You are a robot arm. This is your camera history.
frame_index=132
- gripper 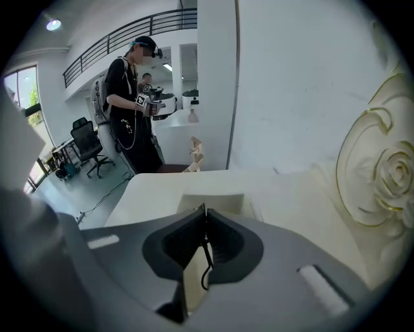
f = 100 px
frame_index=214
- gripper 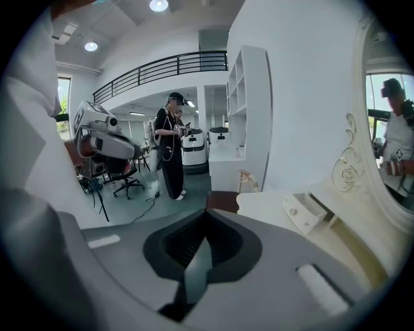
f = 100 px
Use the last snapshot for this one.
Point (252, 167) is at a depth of 101.6 cm.
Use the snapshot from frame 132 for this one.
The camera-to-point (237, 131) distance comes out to 69.8 cm.
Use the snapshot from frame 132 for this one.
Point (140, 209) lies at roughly 19.9 cm from the camera.
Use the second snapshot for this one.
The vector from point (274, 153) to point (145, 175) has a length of 316.2 cm.
